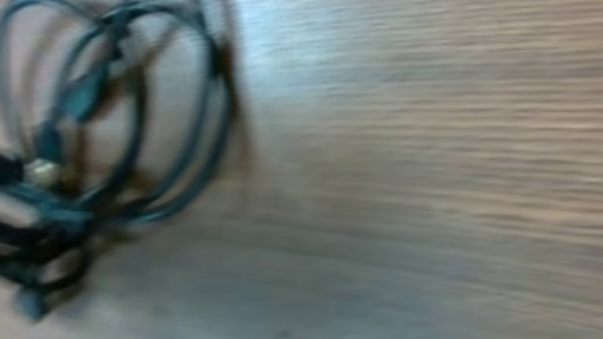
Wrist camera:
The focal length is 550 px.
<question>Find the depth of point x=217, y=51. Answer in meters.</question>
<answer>0.23 m</answer>
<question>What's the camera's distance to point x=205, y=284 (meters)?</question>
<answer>0.25 m</answer>
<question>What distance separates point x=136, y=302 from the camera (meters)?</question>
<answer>0.28 m</answer>
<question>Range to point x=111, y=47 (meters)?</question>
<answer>0.26 m</answer>
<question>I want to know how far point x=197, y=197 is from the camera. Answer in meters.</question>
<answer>0.25 m</answer>
